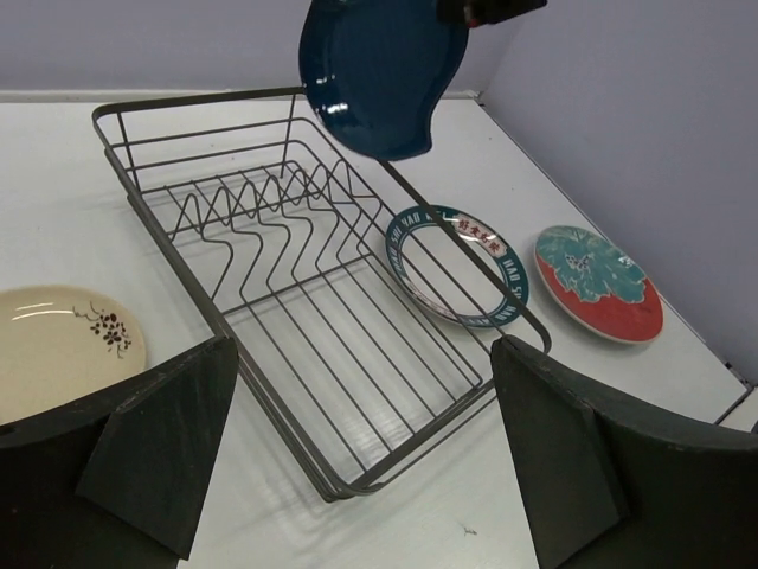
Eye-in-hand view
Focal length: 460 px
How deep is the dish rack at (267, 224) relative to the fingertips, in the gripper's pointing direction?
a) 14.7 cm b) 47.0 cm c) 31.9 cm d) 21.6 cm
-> c
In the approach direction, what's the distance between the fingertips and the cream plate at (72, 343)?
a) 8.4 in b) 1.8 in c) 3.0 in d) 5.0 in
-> d
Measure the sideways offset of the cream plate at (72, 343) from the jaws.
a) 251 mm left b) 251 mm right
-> a
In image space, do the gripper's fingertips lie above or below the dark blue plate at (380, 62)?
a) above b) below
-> b
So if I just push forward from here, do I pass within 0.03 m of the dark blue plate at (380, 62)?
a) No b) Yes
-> a
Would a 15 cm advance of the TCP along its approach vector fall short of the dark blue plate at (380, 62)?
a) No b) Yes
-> b
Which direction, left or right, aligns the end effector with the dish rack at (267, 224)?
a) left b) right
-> a
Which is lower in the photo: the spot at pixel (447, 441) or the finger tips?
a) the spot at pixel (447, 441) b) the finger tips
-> a
